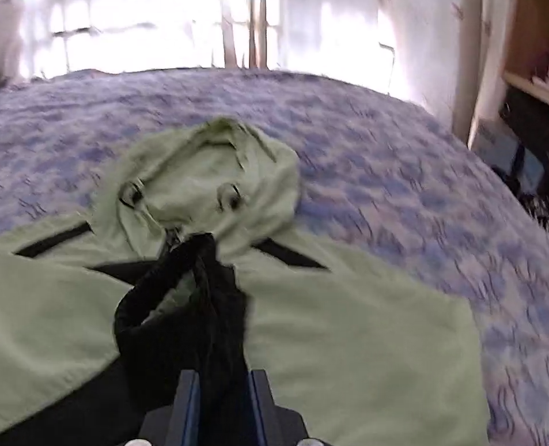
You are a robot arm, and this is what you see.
Kindly provide the distance between the surface at (92,418) and the surface at (253,218). Measure in inches. Roughly is fine. Answer: 10
Depth estimate for the surface at (366,272), please. Measure in inches. Roughly is fine. Answer: 14
Locate the black sleeve cuff and estimate the distance from the camera (inches). Write 'not visible' for anything that's not in the picture. Answer: (203,307), 10 in
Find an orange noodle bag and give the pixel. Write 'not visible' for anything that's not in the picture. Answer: not visible
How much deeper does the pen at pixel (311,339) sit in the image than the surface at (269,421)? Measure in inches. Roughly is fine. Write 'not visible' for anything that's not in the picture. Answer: not visible
